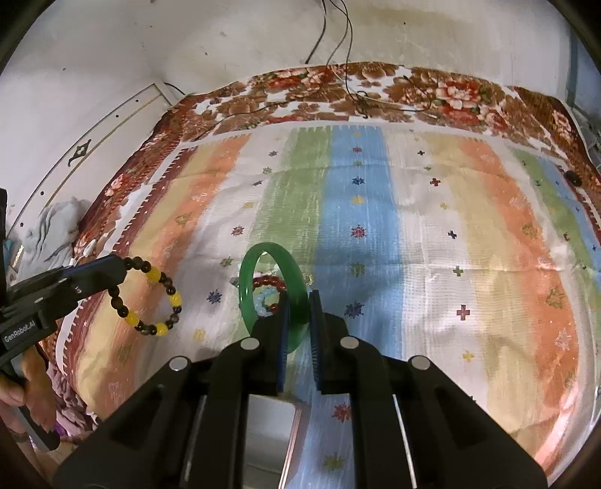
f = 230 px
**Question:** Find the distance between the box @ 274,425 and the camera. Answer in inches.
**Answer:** 7.4in

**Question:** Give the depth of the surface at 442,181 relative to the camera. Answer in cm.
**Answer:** 35.0cm

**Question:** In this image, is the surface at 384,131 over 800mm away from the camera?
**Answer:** Nope

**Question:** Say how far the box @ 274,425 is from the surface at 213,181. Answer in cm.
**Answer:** 46.6cm

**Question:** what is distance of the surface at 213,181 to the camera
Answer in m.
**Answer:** 0.473m

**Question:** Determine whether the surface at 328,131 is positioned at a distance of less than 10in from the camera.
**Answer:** Nope

